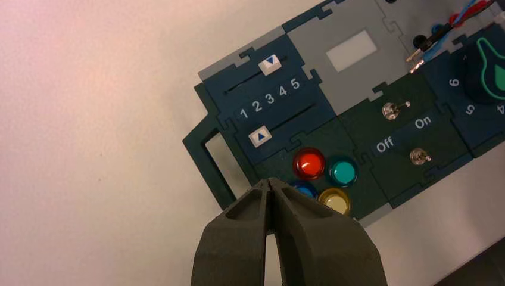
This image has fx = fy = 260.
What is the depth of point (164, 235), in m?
0.318
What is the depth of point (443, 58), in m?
0.267
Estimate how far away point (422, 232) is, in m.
0.344
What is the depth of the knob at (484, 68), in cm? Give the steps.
Real size ≈ 6.3 cm
Opposite edges: (484, 37), (484, 103)
Size in the image = 103 - 37 = 66 px
Depth = focal length × real size / size in the image = 260 × 6.3 / 66 = 24.8 cm
